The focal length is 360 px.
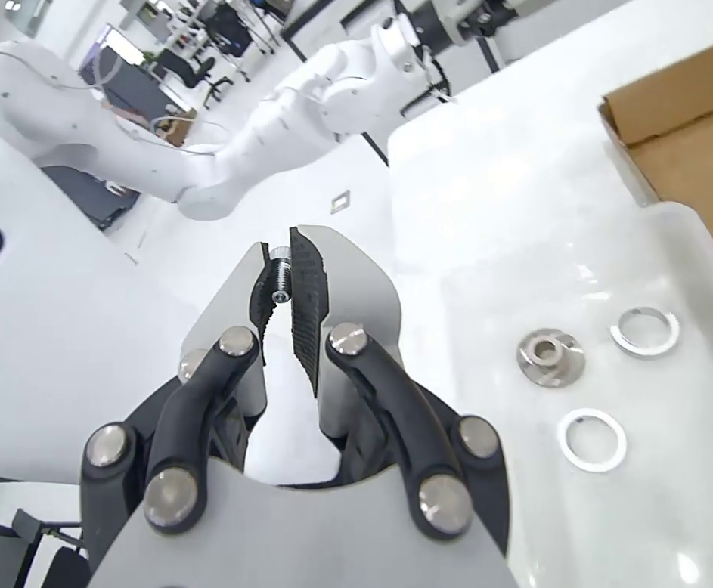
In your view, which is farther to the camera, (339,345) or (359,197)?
(359,197)

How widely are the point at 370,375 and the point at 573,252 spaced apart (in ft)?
1.292

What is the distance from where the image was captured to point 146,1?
4.187 metres

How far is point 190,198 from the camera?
1.741 ft

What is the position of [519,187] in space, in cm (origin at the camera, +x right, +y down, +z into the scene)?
(20.7, -13.7, 47.7)

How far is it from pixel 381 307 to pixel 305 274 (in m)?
0.029

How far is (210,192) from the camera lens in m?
0.530

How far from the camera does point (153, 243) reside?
9.883 ft

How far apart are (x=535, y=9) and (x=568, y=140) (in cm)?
19.8

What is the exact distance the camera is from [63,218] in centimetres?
27.8

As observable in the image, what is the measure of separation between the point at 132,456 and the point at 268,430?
1.204ft

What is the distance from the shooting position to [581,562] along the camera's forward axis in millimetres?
298

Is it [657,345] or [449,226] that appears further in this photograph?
[449,226]

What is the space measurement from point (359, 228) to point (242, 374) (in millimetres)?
1495

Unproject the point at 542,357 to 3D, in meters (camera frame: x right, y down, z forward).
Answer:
(0.173, 0.061, 0.369)

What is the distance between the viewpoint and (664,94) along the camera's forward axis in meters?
0.367

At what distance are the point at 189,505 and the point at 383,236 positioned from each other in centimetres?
139.0

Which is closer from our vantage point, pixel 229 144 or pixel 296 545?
pixel 296 545

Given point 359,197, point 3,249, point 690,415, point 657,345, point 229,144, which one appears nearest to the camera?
point 3,249

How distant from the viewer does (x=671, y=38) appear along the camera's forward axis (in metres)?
0.433

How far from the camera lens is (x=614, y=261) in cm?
37.1

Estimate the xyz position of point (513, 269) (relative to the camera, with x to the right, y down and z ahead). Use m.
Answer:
(0.176, -0.027, 0.435)

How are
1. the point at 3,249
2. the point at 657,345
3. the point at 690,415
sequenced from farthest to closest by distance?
the point at 657,345 → the point at 690,415 → the point at 3,249
